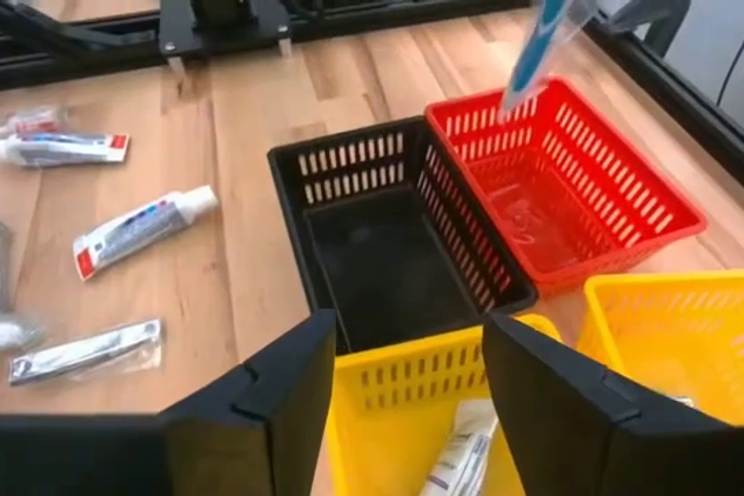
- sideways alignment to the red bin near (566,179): 0.13 m to the right.
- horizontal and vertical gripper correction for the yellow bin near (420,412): 0.01 m to the right, 0.11 m down.
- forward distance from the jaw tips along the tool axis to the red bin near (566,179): 0.24 m.
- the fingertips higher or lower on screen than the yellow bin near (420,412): Higher.
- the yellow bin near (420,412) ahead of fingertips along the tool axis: 0.10 m.
